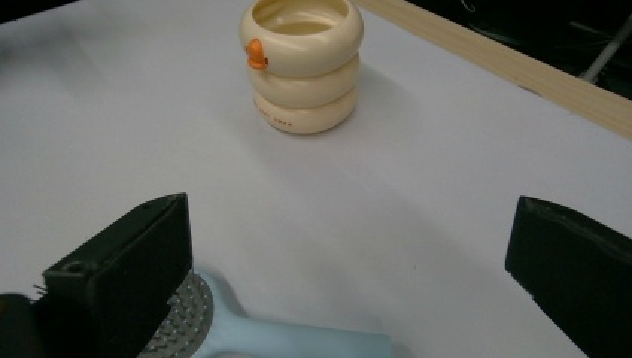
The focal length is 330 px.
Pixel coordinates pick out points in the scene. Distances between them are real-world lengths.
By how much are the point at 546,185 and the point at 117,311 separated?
12.16 inches

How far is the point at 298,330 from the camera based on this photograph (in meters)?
0.205

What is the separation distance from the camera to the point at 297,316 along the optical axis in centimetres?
21.6

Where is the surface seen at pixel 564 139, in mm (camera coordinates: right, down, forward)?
(230, -36, 298)

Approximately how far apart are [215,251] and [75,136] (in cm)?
20.7

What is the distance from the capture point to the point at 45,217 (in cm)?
26.9

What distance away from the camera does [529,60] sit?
40.3 cm

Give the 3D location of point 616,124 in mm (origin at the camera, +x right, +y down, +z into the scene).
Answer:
(306, -55, 328)

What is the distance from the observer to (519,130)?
305 mm

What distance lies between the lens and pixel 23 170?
11.79 inches

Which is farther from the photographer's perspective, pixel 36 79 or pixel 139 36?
pixel 139 36

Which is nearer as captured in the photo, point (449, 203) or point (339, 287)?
point (339, 287)

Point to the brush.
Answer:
(283, 339)

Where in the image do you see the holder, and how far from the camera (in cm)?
(301, 67), 24.9 cm

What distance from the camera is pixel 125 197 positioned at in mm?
278

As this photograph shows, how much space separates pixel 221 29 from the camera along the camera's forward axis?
431 millimetres

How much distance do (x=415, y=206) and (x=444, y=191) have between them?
30mm

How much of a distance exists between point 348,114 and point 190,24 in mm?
284

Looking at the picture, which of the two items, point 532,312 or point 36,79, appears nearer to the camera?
point 532,312
